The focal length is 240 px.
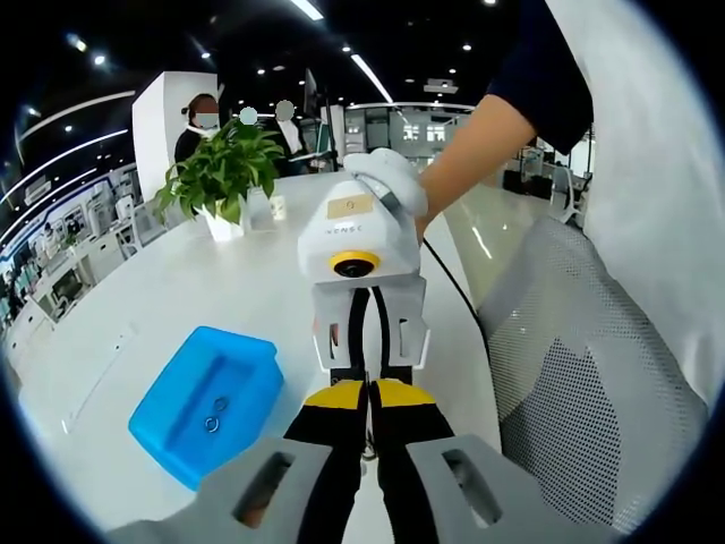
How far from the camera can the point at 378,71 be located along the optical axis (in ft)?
11.796

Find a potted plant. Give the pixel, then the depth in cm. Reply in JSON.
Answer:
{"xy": [221, 170], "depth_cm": 42.8}

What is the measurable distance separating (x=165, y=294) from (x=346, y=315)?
0.479 m

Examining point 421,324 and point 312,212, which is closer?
point 421,324

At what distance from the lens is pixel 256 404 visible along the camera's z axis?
179 millimetres

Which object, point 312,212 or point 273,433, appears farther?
point 312,212

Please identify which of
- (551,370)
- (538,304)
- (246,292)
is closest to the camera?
(551,370)

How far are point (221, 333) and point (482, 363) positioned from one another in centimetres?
29.6

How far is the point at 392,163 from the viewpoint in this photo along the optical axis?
0.417 ft

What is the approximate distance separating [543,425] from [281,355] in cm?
29.9

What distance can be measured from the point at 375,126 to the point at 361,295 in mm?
5945

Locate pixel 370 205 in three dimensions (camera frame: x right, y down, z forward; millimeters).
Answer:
(2, -35, 122)

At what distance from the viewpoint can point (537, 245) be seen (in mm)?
237

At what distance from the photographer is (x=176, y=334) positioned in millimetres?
286

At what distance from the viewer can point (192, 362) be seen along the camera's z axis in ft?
0.688

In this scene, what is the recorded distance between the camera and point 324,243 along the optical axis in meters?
0.120

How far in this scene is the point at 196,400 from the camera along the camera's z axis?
194 mm

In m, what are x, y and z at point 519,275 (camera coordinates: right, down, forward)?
(0.196, 0.004, 0.264)
